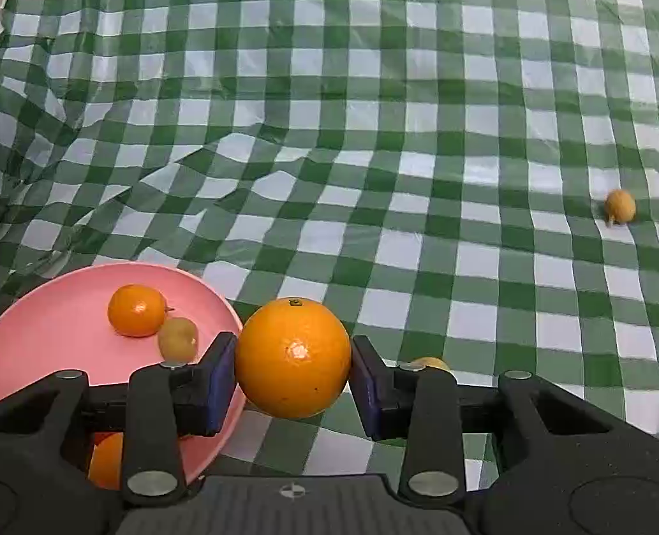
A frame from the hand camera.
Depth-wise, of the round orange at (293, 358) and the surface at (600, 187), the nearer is the round orange at (293, 358).
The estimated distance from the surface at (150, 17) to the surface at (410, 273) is 42 centimeters.
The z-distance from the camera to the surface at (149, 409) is 8 centimeters.
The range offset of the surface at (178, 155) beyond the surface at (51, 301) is 16 centimeters.
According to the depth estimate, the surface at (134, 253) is 38 centimeters from the camera.
